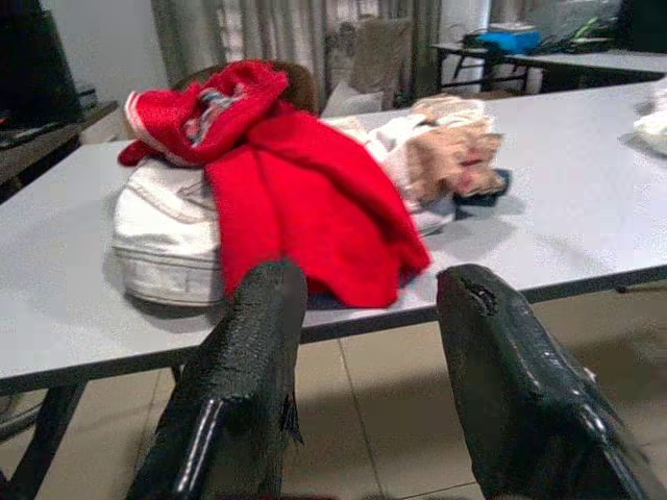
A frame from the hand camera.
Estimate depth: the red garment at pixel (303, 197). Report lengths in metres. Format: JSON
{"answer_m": 0.363}
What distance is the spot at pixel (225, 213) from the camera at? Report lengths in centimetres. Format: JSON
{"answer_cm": 32.8}
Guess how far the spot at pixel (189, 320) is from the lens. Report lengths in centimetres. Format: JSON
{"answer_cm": 31.5}
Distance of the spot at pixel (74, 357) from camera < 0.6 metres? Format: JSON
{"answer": true}
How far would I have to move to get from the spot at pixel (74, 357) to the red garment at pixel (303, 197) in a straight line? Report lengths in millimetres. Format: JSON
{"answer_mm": 207}
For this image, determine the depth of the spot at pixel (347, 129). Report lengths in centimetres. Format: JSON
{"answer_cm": 51.8}
